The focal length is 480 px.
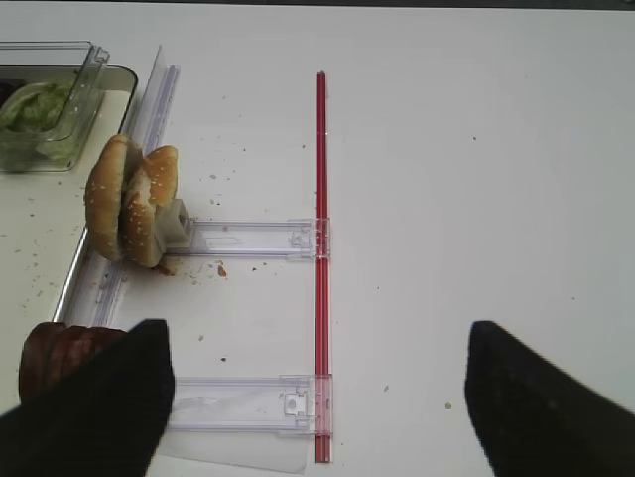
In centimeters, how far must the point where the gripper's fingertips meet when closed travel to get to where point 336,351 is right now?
22.9

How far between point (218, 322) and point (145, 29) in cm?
37.6

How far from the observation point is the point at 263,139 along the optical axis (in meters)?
0.455

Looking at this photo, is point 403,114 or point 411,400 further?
point 403,114

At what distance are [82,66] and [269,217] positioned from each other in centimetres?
22.4

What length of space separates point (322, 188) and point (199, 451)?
221mm

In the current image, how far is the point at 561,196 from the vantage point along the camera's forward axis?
411 mm

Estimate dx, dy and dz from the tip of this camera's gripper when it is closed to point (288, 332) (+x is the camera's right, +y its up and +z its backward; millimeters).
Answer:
(-23, -46, -230)

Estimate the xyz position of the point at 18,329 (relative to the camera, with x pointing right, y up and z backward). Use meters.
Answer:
(-0.216, -0.076, -0.350)

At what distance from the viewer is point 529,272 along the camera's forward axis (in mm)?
371

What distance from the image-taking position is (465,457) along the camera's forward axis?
11.90 inches

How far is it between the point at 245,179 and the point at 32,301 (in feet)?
0.615

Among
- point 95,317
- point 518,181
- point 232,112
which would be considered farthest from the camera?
point 232,112

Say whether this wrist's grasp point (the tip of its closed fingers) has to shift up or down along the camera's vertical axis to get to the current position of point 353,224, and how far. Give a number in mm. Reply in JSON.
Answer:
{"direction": "up", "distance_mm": 33}

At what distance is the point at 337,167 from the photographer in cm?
43.4

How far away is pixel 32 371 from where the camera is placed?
0.276 metres

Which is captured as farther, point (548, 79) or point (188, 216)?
point (548, 79)

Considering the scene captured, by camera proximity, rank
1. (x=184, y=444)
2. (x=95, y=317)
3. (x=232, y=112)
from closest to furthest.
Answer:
(x=184, y=444) < (x=95, y=317) < (x=232, y=112)

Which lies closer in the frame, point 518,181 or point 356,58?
point 518,181

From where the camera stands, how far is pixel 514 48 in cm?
52.8

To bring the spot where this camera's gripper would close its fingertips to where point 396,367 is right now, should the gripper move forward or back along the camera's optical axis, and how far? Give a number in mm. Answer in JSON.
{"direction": "forward", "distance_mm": 214}

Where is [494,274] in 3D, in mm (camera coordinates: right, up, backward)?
(133, -39, -370)

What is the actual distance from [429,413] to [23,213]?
14.04 inches

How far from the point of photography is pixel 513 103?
0.478m

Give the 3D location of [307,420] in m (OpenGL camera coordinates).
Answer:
(-0.009, -0.128, -0.315)

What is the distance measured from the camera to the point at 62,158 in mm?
425

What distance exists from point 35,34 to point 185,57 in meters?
0.180
